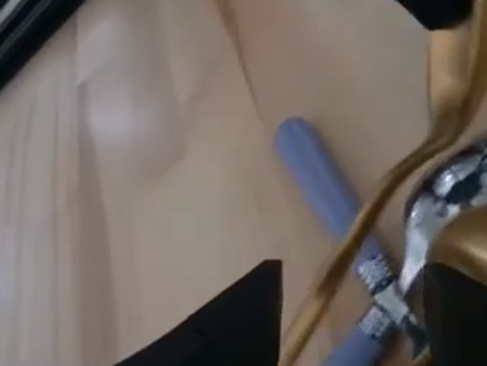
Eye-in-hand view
| planar TCP move to the lilac-handled silver spoon near [348, 363] | Left: 0.0 cm, then down: 4.6 cm |
| the lilac-handled silver spoon near [348, 363] ahead of fingertips along the approach axis | 3.3 cm |
